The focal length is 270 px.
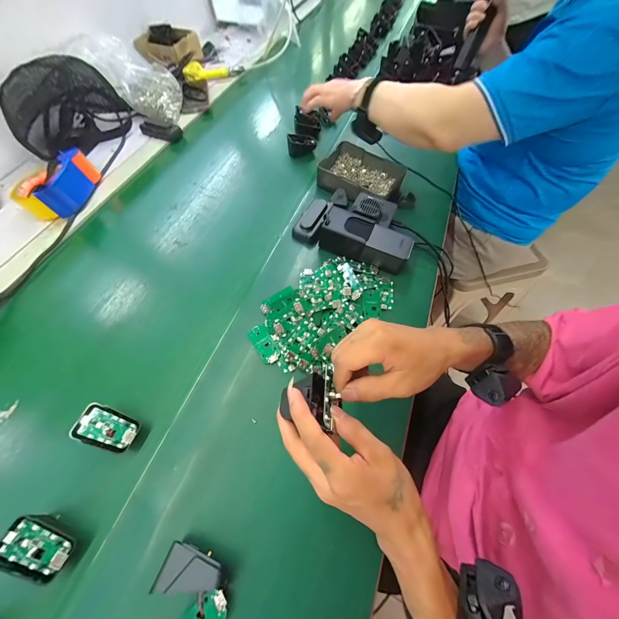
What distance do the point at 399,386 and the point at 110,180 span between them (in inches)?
28.77

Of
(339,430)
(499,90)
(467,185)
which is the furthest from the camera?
(467,185)

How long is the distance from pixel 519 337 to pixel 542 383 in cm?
6.7

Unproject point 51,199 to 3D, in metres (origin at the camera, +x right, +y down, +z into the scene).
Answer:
(-0.513, -0.220, 0.534)

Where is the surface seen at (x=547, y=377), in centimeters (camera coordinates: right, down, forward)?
(29.6, 8.4, 33.3)

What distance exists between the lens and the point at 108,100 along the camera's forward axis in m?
0.68

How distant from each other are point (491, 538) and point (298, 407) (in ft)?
1.08

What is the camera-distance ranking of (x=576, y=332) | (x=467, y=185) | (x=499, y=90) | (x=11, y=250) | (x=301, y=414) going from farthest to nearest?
(x=467, y=185) > (x=11, y=250) > (x=499, y=90) > (x=576, y=332) > (x=301, y=414)

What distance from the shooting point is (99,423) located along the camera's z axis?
0.34 metres

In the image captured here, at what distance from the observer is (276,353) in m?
0.40

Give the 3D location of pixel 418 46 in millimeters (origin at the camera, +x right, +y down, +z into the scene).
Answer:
(339, -819, 834)

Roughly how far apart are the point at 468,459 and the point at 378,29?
133.2cm

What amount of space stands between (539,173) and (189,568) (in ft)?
2.75

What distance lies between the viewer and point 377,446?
235 millimetres

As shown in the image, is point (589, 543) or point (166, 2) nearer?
point (589, 543)

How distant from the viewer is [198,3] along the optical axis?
94.5 centimetres

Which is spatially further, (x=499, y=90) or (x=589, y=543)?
(x=499, y=90)

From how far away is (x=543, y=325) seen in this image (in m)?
0.35

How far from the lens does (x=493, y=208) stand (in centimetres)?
63.1

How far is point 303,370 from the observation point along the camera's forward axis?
39.1 centimetres

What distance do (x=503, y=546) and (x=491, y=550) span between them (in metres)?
0.02

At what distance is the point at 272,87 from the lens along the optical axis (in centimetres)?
88.9

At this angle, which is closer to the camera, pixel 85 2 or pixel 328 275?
pixel 328 275
